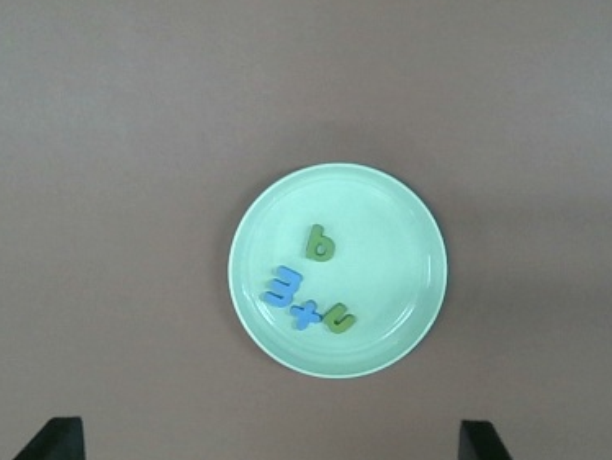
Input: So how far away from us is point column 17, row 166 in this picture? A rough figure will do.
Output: Looks like 594mm.
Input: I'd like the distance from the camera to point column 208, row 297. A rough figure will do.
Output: Looks like 611mm.
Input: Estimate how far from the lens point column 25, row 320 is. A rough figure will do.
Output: 613mm from the camera.
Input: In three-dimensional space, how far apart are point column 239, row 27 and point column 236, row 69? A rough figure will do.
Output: Close to 39mm.
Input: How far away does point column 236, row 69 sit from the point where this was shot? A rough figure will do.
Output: It's roughly 583mm from the lens.
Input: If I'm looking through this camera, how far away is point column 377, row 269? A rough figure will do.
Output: 603mm or so.
